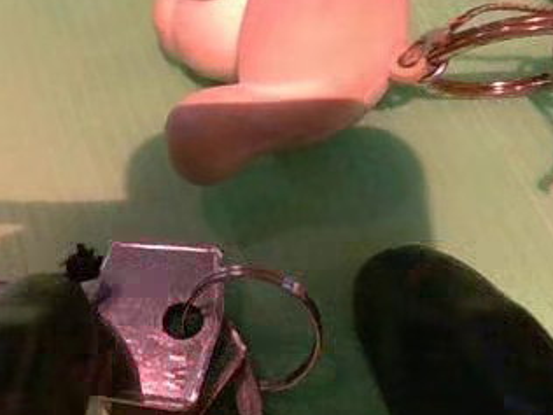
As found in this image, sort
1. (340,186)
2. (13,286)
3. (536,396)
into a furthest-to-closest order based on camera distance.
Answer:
(340,186), (13,286), (536,396)

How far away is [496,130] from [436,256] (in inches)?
1.20

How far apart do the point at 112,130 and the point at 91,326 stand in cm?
3.9

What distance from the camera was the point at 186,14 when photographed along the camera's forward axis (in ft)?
0.390

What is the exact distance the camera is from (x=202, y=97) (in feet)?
0.346

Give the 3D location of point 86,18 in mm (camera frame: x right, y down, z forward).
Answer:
(-35, -35, 128)

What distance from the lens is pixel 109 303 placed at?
9.9 cm

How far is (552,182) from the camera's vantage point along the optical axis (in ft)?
0.398

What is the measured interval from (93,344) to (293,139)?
0.136 feet

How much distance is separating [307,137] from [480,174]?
0.107 feet

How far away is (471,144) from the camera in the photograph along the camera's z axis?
0.123 meters

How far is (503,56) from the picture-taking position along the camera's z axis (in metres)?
0.128

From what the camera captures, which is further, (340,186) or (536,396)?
(340,186)

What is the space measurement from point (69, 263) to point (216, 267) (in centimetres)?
2.4

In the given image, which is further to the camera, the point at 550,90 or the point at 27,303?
the point at 550,90

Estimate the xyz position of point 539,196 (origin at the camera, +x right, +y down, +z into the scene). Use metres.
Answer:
(0.042, -0.002, 0.120)

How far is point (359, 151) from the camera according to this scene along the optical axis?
12.2cm

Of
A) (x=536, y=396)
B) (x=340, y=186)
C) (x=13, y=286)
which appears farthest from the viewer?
(x=340, y=186)

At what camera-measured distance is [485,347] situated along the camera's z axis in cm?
7.8

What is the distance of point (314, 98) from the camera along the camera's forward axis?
10.4 cm

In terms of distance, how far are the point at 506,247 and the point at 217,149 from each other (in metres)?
0.048

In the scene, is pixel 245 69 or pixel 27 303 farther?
pixel 245 69

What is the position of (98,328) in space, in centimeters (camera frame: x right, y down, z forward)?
(-2.5, 1.7, 9.6)
